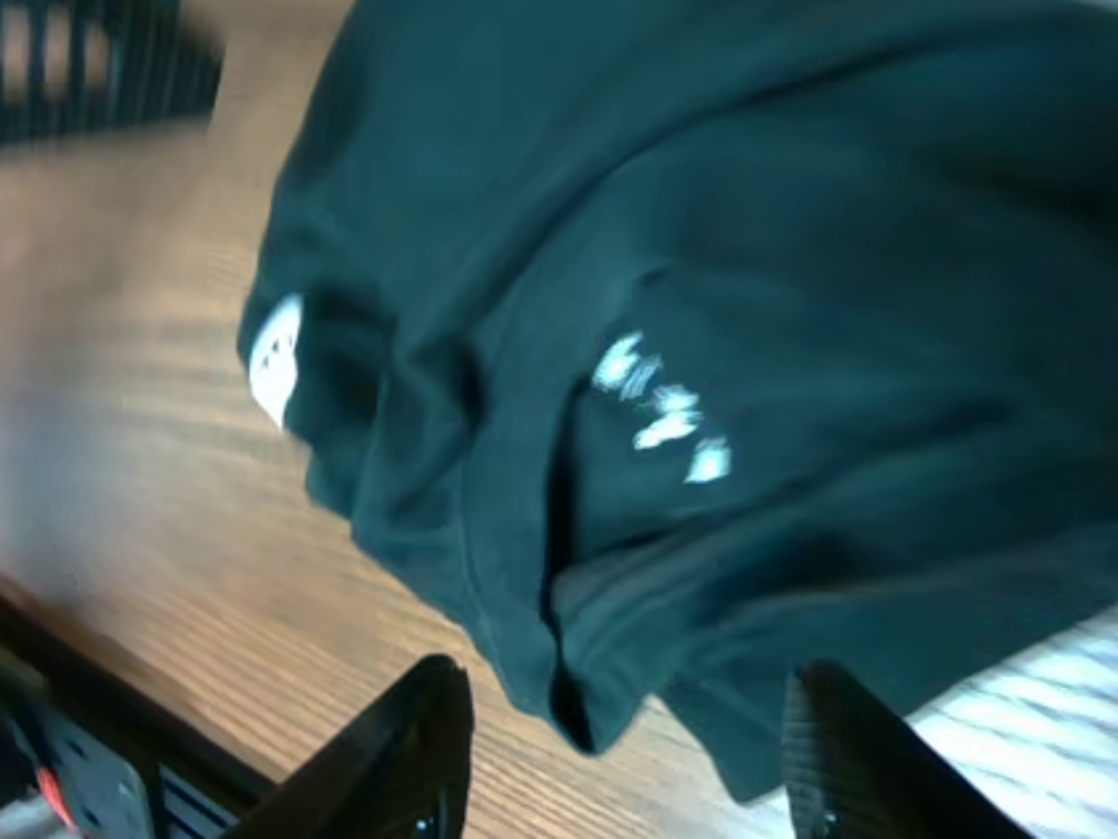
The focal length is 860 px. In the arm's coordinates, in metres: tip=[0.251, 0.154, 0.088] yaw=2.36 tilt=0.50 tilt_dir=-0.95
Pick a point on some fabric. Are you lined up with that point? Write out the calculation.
Fabric: pixel (782, 229)
Where the gripper would land: (809, 473)
Error right in the picture: about -0.009 m
Error up in the picture: about 0.042 m
Picture right, in the arm's axes = (cos(yaw), sin(yaw)) = (cos(2.36), sin(2.36)) = (-0.710, 0.704)
Picture up, in the arm's axes = (-sin(yaw), cos(yaw)) = (-0.704, -0.710)
Move = error right * picture right + error up * picture up = -0.009 * (-0.710, 0.704) + 0.042 * (-0.704, -0.710) = (-0.023, -0.036) m
New position = tip + move = (0.251, 0.154) + (-0.023, -0.036) = (0.228, 0.118) m
Length of the move = sqrt((-0.023)^2 + (-0.036)^2) = 0.043 m
Lined up (within 0.02 m)? 0.043 >= 0.02, so no
